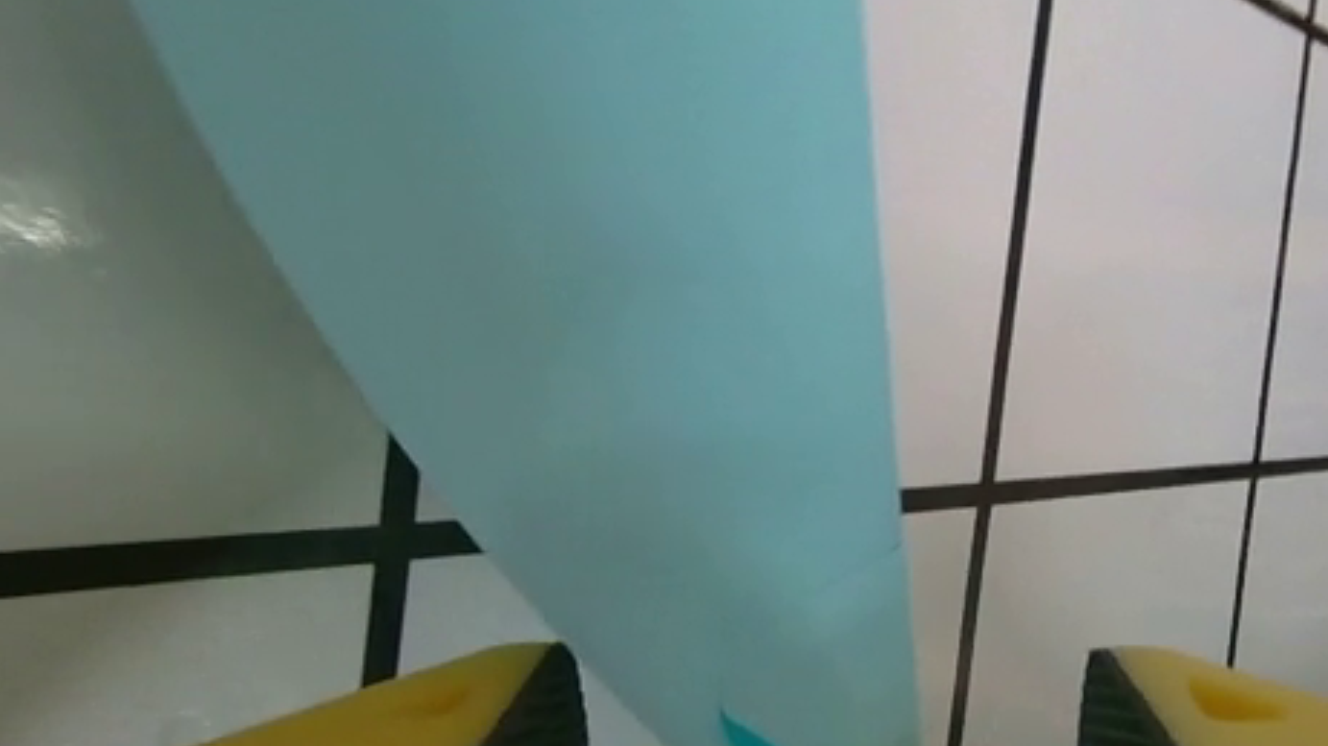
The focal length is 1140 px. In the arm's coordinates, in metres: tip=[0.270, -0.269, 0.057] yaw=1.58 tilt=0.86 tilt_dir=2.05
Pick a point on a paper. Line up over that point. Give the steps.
Paper: at (522, 90)
Where the gripper would land: (521, 555)
Error right in the image: about 0.001 m
Error up in the image: about 0.051 m
Image right, in the arm's axes = (cos(yaw), sin(yaw)) = (cos(1.58), sin(1.58)) = (-0.009, 1.000)
Image up, in the arm's axes = (-sin(yaw), cos(yaw)) = (-1.000, -0.009)
Move = error right * image right + error up * image up = 0.001 * (-0.009, 1.000) + 0.051 * (-1.000, -0.009) = (-0.051, 0.001) m
Target = tip + move = (0.270, -0.269) + (-0.051, 0.001) = (0.219, -0.268) m
Distance to move = sqrt((-0.051)^2 + 0.001^2) = 0.051 m
Lined up before moving (within 0.02 m)? 0.051 >= 0.02, so no
